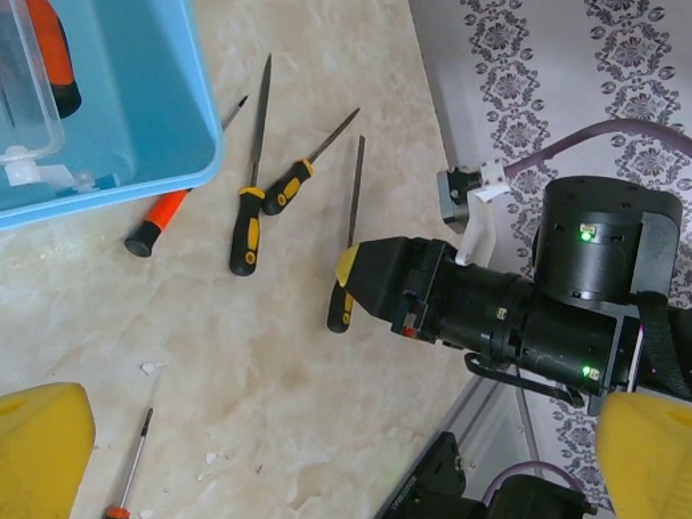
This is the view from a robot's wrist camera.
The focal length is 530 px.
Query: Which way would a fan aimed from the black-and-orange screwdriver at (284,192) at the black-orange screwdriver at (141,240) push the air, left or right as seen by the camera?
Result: left
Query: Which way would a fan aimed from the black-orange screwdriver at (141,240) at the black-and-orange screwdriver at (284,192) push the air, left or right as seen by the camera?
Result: right
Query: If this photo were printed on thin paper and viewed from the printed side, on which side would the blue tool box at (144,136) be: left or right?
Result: left
